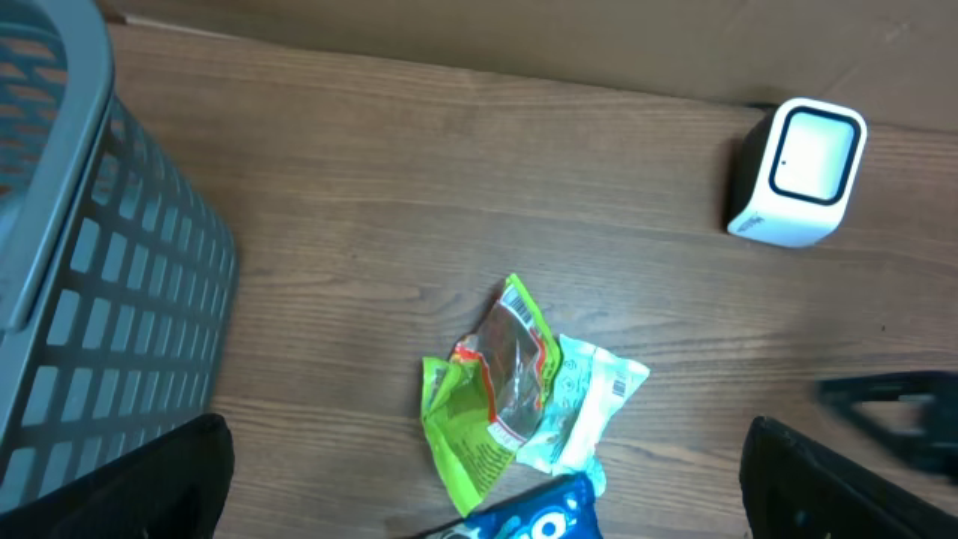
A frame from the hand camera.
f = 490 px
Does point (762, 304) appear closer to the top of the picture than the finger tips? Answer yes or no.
Yes.
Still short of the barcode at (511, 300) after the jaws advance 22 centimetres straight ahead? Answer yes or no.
Yes
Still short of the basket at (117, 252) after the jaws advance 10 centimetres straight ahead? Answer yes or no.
Yes
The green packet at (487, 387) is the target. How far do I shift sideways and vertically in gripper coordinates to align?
The gripper should go 0.5 centimetres to the right and 19.5 centimetres down.
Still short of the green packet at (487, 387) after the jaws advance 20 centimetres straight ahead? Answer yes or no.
Yes
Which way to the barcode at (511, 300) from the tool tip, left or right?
It's right for the barcode at (511, 300).
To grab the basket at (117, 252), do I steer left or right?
Left, judging by the image.
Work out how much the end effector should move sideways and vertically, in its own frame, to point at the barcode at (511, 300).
The in-plane displacement from the gripper axis to the barcode at (511, 300) amounts to 2.6 centimetres to the right and 14.0 centimetres down.
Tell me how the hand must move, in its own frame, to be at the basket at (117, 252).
In the tool frame, the offset from the fingertips to the basket at (117, 252) is 20.3 centimetres to the left, 3.6 centimetres down and 17.5 centimetres forward.
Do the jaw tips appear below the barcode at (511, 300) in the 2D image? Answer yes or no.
Yes.
